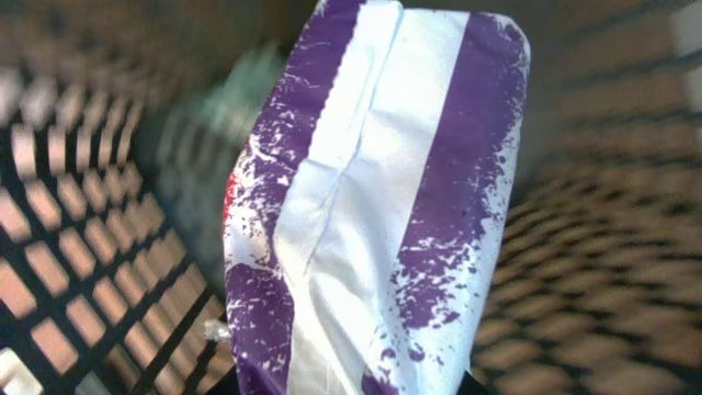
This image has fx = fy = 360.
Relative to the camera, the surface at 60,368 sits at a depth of 0.174 m.
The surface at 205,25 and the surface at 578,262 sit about 0.294 m from each other.
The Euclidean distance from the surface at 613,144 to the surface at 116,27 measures 0.344 m.
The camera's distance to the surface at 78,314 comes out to 0.196 m.
